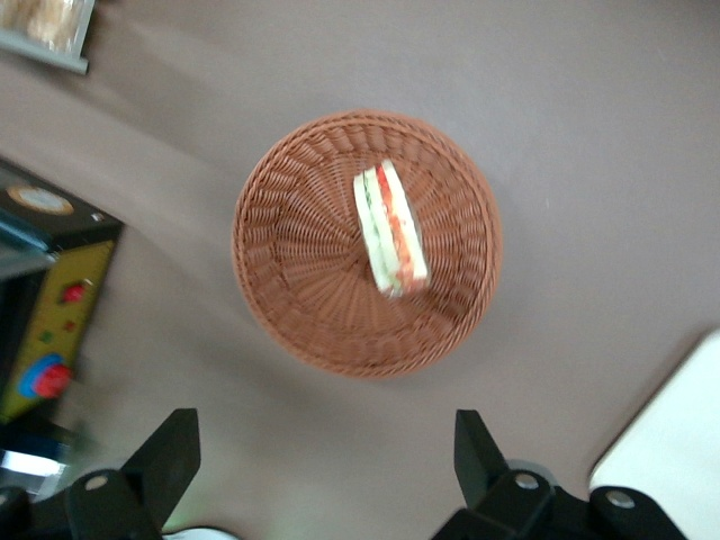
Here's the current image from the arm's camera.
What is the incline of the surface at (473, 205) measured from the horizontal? 55°
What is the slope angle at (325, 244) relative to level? 4°
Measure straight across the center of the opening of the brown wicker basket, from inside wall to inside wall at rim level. 10.8 inches
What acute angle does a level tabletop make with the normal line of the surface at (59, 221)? 1°
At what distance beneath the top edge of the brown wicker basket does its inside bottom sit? 1.6 inches
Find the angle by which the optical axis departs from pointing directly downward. 13°
